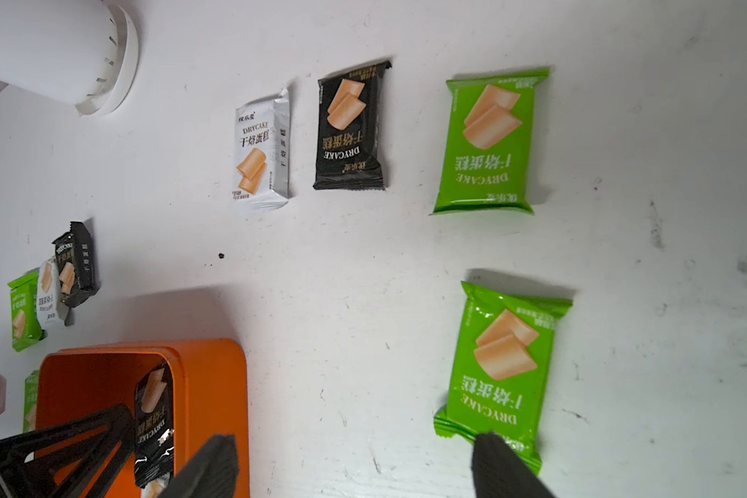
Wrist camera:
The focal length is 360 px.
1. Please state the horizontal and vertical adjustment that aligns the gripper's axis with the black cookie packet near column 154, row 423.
5.7 in left and 5.5 in down
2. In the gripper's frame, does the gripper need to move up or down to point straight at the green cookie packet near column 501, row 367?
down
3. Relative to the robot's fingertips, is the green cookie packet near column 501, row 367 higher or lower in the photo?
higher
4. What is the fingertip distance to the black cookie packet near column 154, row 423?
about 9.3 in
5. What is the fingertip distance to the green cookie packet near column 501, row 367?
about 4.5 in
